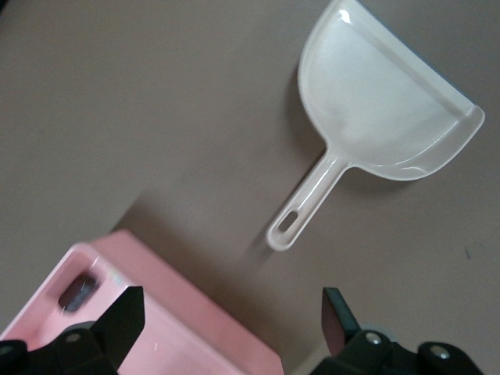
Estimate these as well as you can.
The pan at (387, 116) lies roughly 0.33 m from the fingertips.
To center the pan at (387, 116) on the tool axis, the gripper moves 0.18 m to the right and 0.14 m up.
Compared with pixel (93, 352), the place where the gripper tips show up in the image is higher.
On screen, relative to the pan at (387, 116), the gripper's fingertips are lower.
